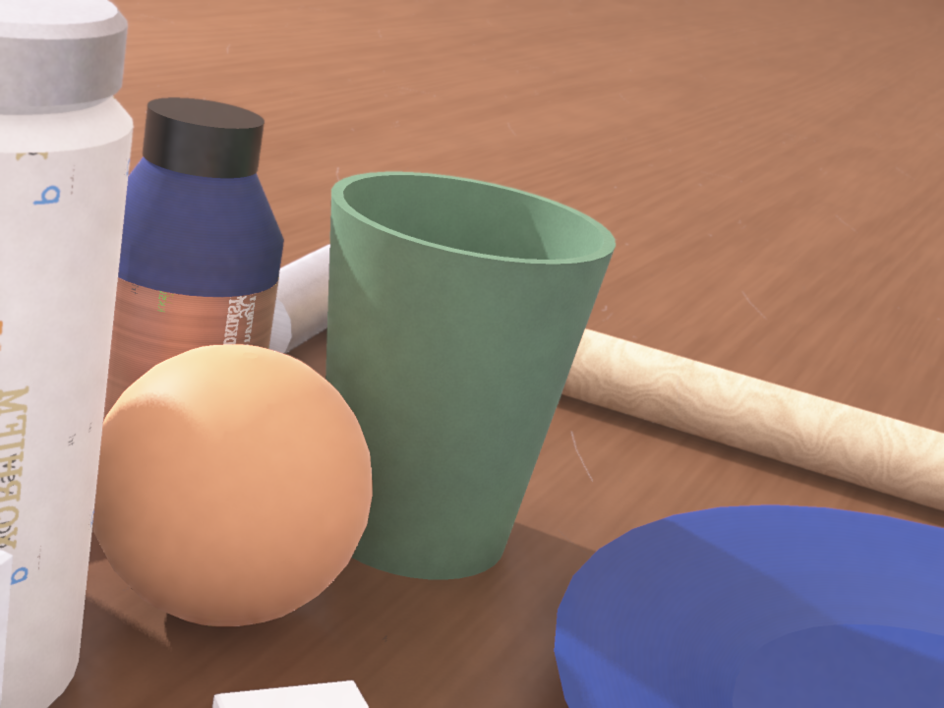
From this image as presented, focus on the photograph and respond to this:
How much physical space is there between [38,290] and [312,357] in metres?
0.257

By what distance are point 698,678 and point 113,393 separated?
0.166 m

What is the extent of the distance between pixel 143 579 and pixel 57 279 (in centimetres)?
8.8

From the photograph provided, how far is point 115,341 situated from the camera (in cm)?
36.5

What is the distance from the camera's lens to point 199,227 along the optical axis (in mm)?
355

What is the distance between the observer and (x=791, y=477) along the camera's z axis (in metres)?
0.477

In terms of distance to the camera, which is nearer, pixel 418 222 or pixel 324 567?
pixel 324 567

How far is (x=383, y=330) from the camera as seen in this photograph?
341 mm

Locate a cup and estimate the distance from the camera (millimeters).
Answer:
[452, 353], 337 millimeters

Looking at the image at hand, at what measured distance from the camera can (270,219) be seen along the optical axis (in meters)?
0.372

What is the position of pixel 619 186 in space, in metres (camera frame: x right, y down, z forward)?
(0.087, -0.099, 0.837)

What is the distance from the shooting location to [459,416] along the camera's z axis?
346 mm

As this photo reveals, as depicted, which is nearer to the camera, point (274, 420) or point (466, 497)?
point (274, 420)

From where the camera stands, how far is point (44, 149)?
23.2 cm

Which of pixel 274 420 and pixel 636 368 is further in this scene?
pixel 636 368

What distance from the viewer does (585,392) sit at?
49.4 centimetres

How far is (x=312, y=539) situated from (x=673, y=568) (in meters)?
0.111

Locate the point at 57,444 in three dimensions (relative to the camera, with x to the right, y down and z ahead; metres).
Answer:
(-0.076, 0.017, 0.258)
